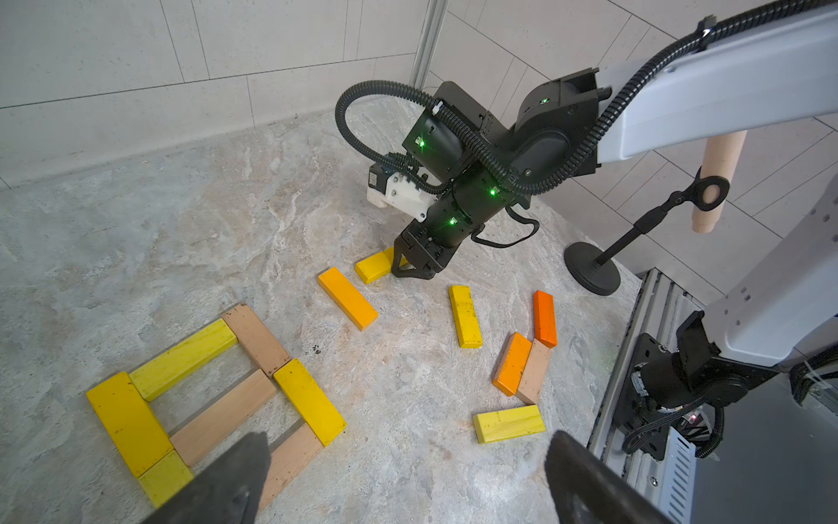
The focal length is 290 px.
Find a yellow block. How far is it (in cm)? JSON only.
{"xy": [173, 366], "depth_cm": 29.0}
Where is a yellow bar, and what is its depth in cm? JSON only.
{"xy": [132, 426], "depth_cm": 25.7}
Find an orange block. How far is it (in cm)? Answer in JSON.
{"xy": [516, 352], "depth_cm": 41.1}
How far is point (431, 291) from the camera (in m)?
0.440
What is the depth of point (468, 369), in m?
0.390
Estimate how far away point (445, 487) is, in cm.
30.9
